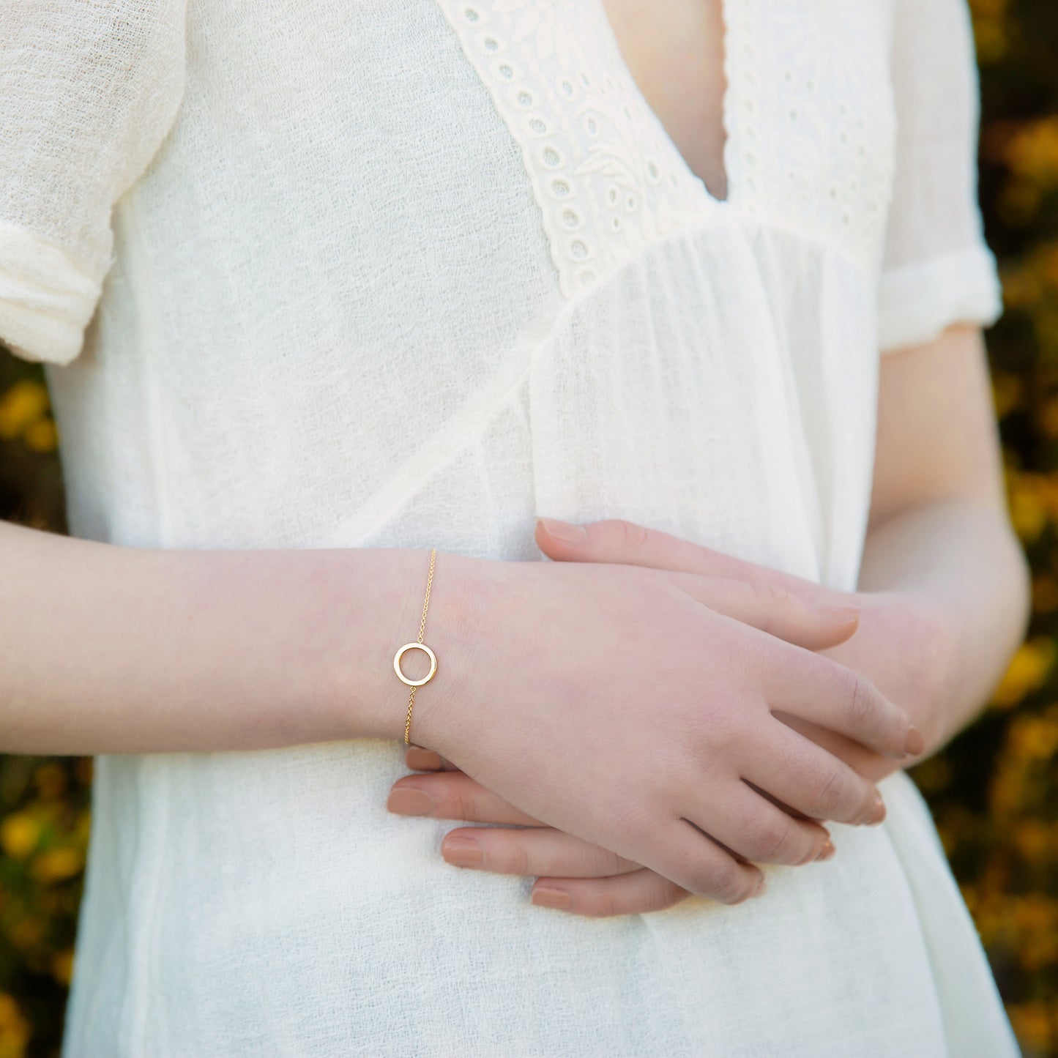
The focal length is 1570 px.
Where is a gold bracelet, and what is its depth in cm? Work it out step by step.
Location: (417, 646)
Opposite edges: (404, 744), (434, 547)
Apparent size = √((434 − 404)² + (744 − 547)²) = 199 px
Actual size ≈ 5.5 cm
Distance = focal length × actual size ÷ apparent size = 1570 × 5.5 ÷ 199 = 43.4 cm
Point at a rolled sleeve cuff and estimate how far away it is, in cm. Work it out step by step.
Location: (937, 297)
Opposite edges: (878, 321), (998, 273)
Apparent size = √((998 − 878)² + (321 − 273)²) = 129 px
Actual size ≈ 5.0 cm
Distance = focal length × actual size ÷ apparent size = 1570 × 5.0 ÷ 129 = 60.9 cm
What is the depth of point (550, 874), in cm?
45.0
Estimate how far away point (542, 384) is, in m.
0.457
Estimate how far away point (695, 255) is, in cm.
47.9
